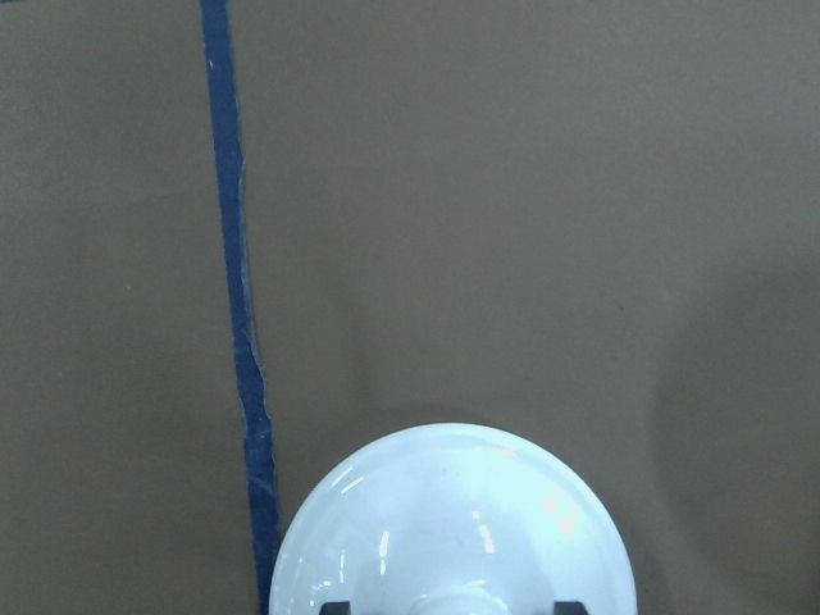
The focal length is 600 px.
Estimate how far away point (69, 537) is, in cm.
18.8
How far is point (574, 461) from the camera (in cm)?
19.1
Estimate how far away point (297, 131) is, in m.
0.20
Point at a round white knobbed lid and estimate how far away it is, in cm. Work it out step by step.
Location: (449, 518)
Edge pixels: (295, 519), (610, 519)
Apparent span = 610 − 295 = 315 px
True span ≈ 9.4 cm
Distance = focal length × true span / apparent span = 600 × 9.4 / 315 = 17.9 cm
